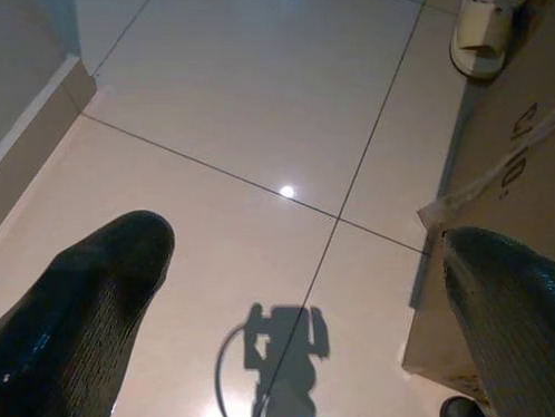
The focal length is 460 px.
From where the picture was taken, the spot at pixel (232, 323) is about 74.1 centimetres away.
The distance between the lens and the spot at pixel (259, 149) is 85.2 centimetres.
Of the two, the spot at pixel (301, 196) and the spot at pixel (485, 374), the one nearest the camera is the spot at pixel (485, 374).
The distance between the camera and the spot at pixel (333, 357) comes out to 73.1 centimetres.
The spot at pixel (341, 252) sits 79.1 centimetres from the camera.
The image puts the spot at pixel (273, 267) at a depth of 77.8 centimetres.
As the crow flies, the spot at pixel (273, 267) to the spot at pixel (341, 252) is 12.1 centimetres.
